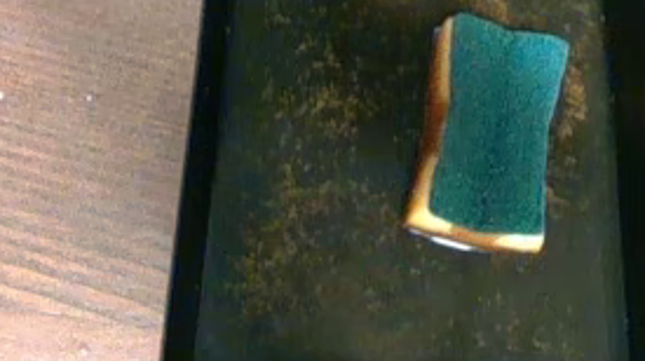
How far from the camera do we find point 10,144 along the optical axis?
314mm

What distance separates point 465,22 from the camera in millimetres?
306

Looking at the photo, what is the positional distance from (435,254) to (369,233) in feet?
0.09

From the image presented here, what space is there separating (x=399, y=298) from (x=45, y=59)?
0.561 ft

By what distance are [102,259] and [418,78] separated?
0.15 m

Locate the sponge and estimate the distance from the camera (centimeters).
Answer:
(491,132), 29.4 centimeters

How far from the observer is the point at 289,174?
0.31 meters

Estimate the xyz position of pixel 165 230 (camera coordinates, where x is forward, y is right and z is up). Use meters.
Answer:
(0.307, -0.059, -0.019)

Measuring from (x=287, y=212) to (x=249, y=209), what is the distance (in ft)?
0.05

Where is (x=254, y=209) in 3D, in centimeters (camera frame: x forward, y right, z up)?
(30.9, -2.5, -1.1)

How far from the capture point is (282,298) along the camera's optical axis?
0.30 meters

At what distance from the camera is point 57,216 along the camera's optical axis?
30.7 cm

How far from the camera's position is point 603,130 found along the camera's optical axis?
328mm

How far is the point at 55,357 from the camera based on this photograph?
0.958 ft

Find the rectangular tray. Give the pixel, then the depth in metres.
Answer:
(212, 219), 0.305 metres

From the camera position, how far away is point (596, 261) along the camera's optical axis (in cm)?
31.1
